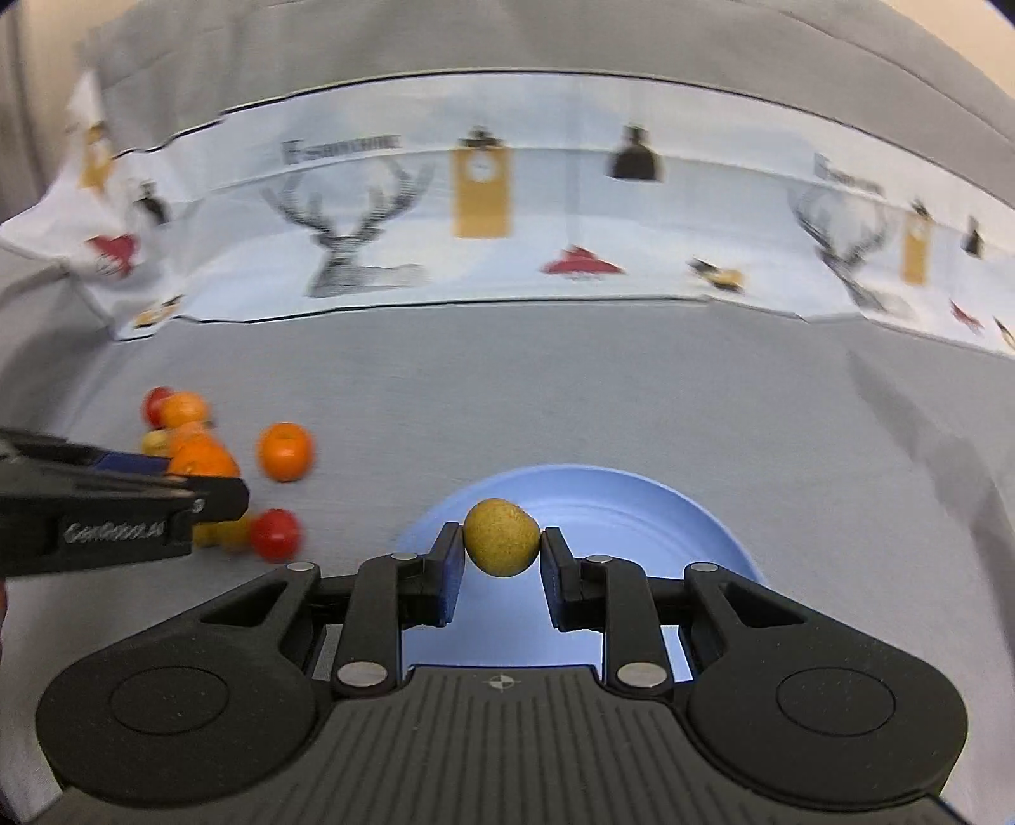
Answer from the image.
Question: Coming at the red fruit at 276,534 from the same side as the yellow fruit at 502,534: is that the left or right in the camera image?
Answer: right

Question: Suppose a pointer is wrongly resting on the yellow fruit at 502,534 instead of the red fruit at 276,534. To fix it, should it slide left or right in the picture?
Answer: left

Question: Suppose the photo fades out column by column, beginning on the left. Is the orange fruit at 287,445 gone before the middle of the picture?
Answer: yes

